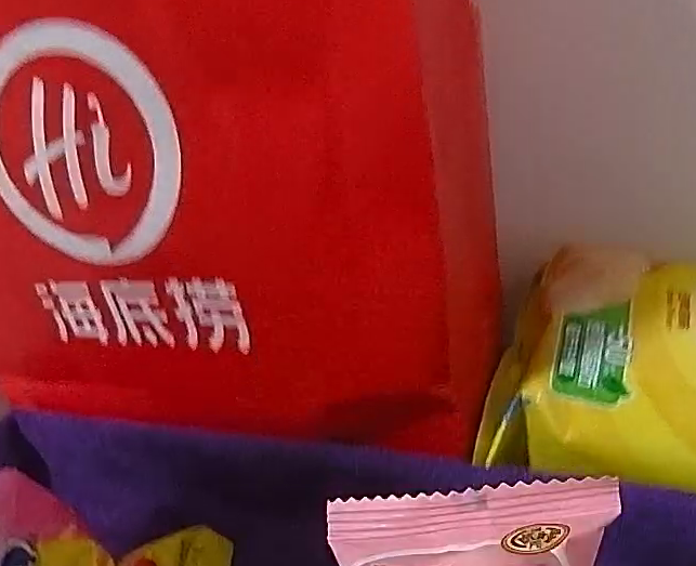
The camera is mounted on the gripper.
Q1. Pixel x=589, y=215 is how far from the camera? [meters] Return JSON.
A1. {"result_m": 0.29}

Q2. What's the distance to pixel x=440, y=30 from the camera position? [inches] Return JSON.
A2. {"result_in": 6}

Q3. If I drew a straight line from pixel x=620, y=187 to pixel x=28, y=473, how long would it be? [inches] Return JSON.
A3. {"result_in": 12}

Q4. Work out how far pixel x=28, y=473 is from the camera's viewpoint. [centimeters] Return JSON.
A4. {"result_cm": 28}

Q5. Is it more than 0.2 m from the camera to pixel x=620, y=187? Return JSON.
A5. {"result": true}

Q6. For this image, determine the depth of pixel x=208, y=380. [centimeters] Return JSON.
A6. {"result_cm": 24}

